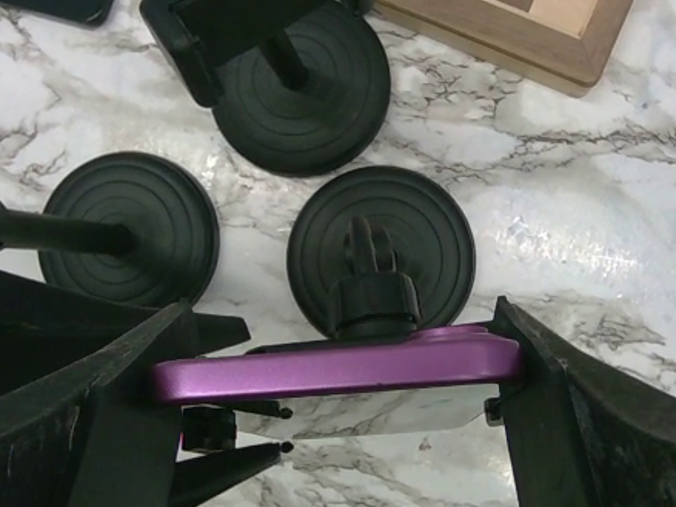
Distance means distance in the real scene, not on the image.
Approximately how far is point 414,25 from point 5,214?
0.244 m

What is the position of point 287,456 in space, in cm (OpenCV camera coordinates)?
(-3.1, 12.3, 37.1)

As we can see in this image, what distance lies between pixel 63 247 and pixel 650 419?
294mm

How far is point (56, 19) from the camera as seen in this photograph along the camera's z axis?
15.70 inches

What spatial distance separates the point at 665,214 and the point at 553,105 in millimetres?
94

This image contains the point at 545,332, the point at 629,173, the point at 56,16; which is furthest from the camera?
the point at 56,16

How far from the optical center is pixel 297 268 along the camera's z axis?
0.366 m

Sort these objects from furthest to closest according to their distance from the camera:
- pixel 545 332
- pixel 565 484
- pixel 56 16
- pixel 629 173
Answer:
pixel 56 16, pixel 629 173, pixel 545 332, pixel 565 484

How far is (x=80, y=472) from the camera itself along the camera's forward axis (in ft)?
0.299

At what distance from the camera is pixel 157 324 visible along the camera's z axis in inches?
5.21

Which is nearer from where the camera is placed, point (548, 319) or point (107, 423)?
point (107, 423)

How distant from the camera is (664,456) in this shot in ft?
0.199

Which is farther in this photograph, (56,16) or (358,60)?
(56,16)

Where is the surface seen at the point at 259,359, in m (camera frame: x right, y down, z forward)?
(-0.014, 0.019, 0.109)

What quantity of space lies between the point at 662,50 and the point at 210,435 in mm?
347

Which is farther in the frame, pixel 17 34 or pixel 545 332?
pixel 17 34

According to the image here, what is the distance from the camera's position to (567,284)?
0.354 metres

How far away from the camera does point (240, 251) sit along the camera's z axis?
379 millimetres

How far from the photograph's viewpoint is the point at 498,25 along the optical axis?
13.42 inches

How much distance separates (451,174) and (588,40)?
10.9 cm

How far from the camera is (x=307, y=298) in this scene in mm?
363

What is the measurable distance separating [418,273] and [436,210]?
0.039 metres

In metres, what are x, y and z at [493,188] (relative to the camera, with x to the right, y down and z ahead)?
(0.094, -0.039, 0.362)
